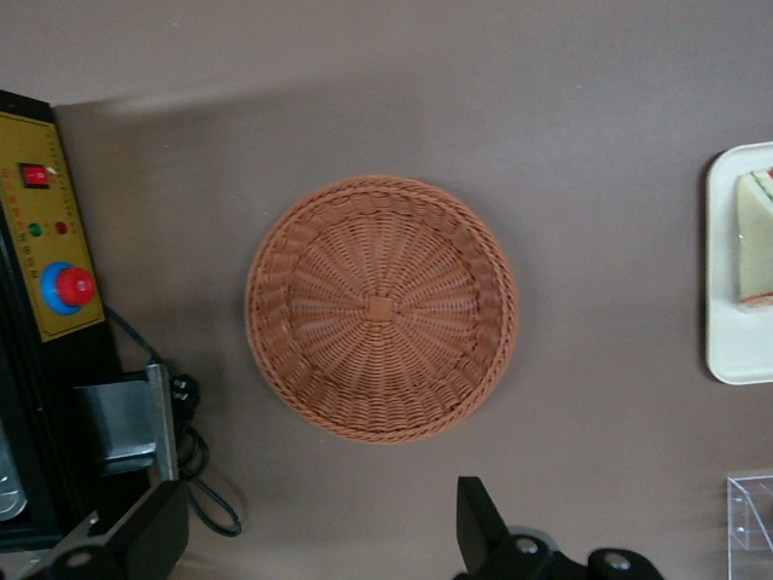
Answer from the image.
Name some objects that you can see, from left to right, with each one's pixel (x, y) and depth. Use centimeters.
black yellow control box: [56, 336]; 48.6 cm
brown wicker basket: [379, 308]; 53.8 cm
white plate: [739, 341]; 52.8 cm

